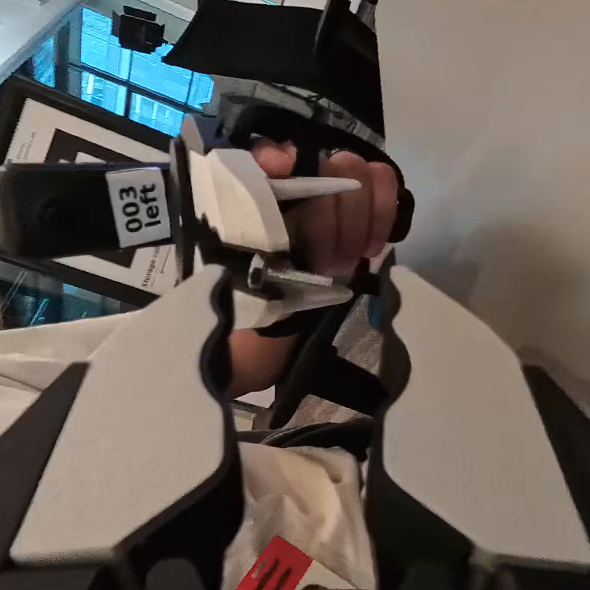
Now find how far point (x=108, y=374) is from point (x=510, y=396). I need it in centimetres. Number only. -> 7.1
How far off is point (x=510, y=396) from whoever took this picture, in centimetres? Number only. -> 8.4
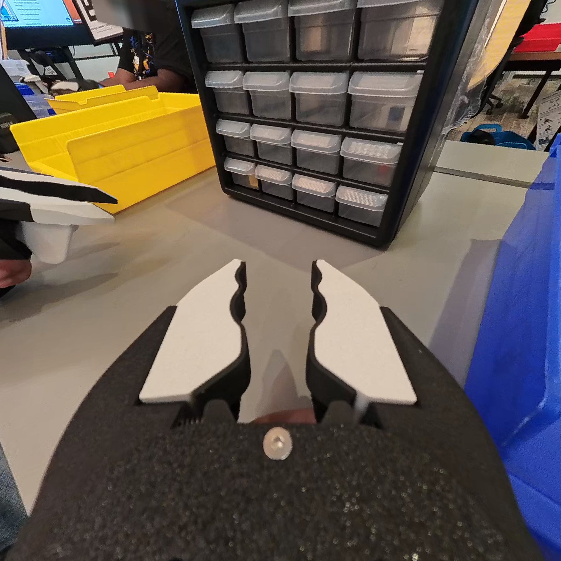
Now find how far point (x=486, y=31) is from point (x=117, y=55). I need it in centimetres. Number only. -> 498.0
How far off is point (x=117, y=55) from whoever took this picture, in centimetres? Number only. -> 333.2
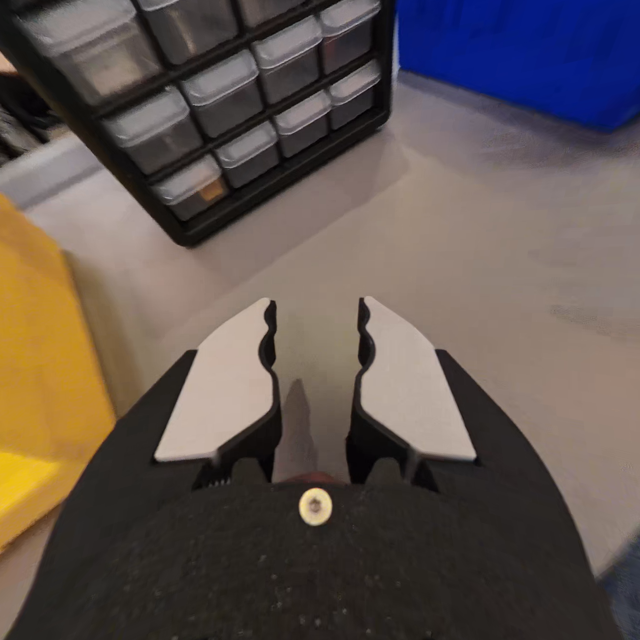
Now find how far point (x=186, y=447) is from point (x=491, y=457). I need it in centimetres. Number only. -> 7.0
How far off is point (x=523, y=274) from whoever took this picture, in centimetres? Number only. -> 18.6
